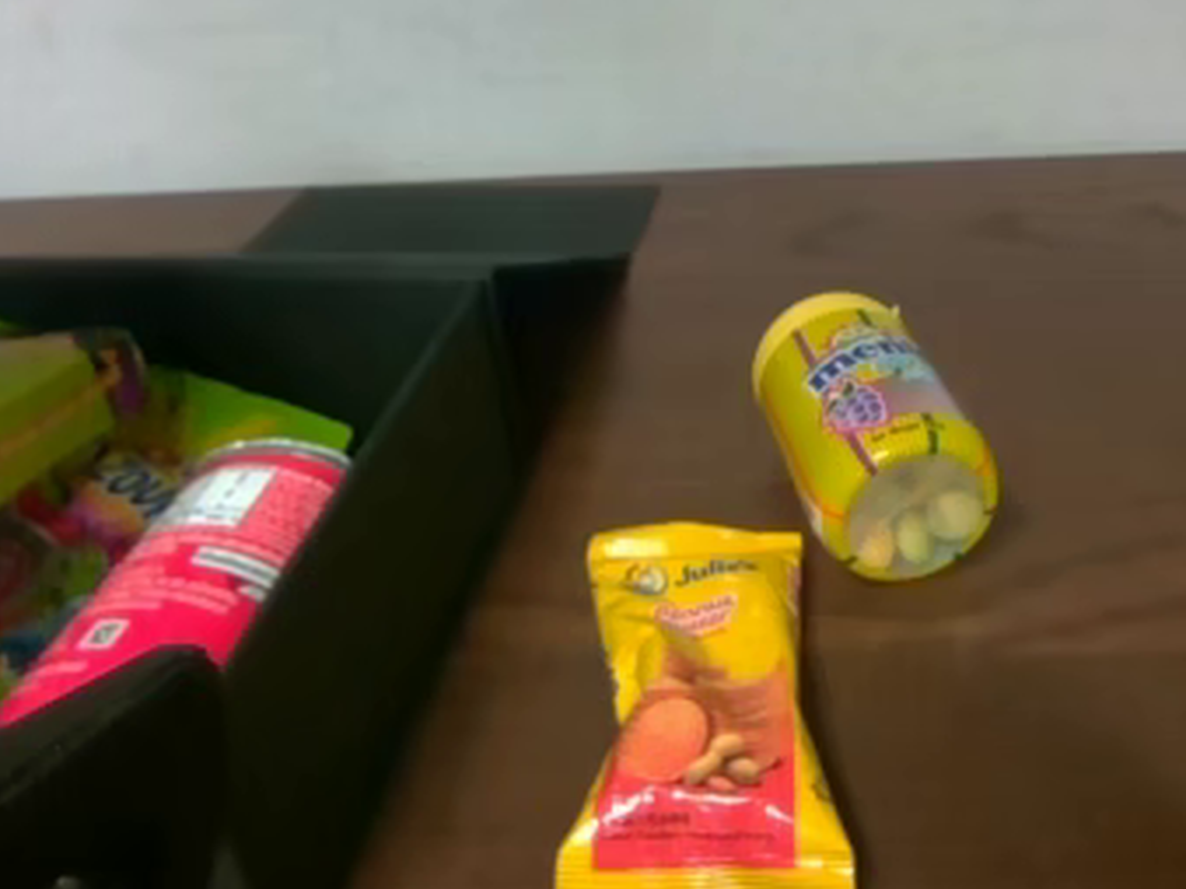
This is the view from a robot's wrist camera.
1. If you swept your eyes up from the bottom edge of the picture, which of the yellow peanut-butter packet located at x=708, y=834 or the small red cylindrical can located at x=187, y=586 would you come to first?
the yellow peanut-butter packet
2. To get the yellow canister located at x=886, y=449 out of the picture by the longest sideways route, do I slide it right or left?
left
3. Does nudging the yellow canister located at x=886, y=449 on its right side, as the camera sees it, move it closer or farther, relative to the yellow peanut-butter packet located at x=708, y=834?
closer
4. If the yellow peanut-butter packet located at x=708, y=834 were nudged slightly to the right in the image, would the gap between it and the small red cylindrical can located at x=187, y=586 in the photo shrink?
no
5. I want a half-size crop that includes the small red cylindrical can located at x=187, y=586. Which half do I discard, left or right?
right
